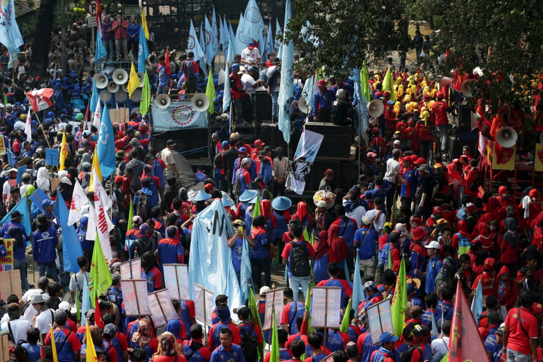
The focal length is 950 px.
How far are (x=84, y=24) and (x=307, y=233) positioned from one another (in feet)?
87.1

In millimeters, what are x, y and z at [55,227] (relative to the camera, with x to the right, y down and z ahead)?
(-3591, 780, 15797)

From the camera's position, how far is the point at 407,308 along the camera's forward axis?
1144 cm

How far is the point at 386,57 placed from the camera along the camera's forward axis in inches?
747

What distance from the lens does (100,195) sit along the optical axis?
1532 centimetres

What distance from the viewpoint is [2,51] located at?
36.3 m

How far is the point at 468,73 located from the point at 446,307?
601cm

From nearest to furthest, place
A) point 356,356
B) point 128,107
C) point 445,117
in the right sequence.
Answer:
1. point 356,356
2. point 445,117
3. point 128,107

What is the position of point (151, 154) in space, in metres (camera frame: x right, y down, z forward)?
(-2.33, -0.51, 18.36)

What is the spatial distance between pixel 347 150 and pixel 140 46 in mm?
12565

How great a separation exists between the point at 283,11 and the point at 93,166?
22591 millimetres

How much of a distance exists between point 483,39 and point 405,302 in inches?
213

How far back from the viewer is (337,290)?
35.8 ft

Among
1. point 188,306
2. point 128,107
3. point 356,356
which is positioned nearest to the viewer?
point 356,356

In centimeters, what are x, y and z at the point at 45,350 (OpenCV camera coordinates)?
(-256, 192, 1073)

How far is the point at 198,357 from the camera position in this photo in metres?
10.3

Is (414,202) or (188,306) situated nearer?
(188,306)

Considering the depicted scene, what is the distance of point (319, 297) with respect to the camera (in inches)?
428

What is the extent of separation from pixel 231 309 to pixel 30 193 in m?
5.24

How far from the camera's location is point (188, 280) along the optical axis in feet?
42.1

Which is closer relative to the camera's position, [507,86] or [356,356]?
[356,356]

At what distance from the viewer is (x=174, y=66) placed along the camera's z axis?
1105 inches

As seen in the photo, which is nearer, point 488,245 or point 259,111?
point 488,245
